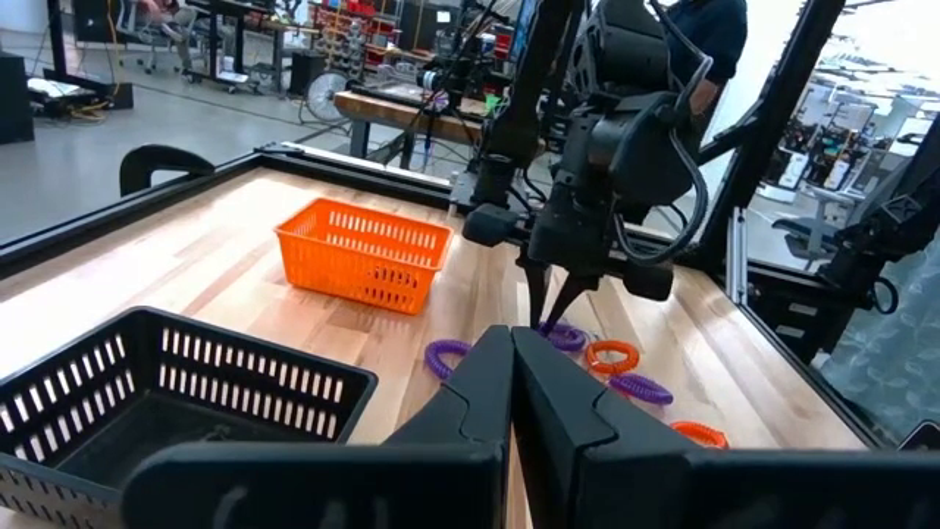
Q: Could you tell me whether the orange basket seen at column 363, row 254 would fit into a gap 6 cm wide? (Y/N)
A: N
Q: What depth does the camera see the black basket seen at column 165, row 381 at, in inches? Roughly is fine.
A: ~12 in
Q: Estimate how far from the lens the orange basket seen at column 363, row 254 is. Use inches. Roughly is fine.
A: ~16 in
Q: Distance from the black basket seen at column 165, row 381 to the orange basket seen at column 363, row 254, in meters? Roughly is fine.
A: ~0.18 m
